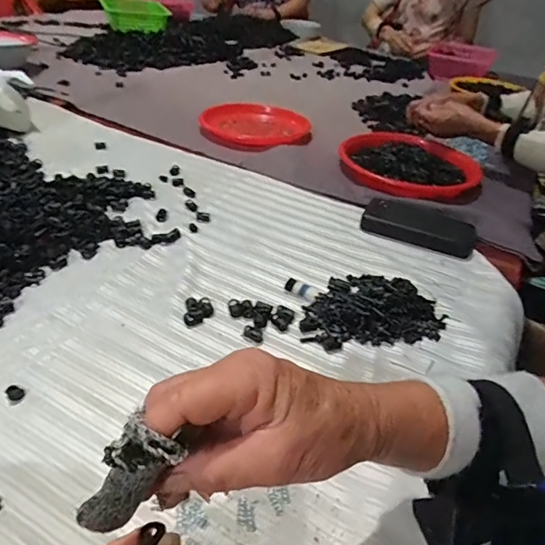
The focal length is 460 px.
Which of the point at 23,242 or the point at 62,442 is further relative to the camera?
the point at 23,242

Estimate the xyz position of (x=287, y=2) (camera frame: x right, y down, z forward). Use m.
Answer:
(0.048, -0.869, 1.474)

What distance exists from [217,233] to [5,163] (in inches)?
13.37

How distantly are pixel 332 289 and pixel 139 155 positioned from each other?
0.437 metres

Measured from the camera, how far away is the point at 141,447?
0.627 feet

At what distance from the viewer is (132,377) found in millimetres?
413

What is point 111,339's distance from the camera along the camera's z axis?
0.442 m

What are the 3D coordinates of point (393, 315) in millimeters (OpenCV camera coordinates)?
(127, 45, 481)

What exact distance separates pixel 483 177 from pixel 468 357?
14.93 inches

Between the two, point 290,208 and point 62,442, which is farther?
point 290,208

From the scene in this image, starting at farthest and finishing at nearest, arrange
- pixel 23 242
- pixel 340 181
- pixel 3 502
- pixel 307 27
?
pixel 307 27 > pixel 340 181 > pixel 23 242 > pixel 3 502

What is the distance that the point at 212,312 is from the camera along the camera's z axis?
483mm

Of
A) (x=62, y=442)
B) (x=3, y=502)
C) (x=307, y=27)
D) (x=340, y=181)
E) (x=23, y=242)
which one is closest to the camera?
(x=3, y=502)

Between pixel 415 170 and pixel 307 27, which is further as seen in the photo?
pixel 307 27

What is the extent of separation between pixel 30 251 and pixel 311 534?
41.2 cm

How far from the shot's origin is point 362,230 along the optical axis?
625 millimetres

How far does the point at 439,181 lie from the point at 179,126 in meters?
0.836

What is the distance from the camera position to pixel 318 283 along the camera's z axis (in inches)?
21.05

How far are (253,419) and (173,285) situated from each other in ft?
1.047

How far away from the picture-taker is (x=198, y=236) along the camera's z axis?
0.593 metres

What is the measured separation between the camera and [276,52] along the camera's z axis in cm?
124.4

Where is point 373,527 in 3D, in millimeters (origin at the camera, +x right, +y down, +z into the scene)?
(71, 180, 323)

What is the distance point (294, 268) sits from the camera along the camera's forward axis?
0.561 metres
